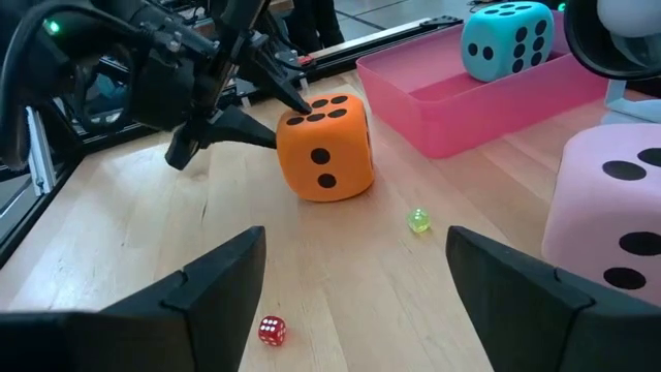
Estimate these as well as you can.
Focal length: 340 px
In this photo, with respect to the small red die, does the pink tray at (450, 112) appear left or right?
Answer:
right
Which direction in the image, down or up, should the pink tray at (450, 112) be moved toward the small red die?
Answer:
down
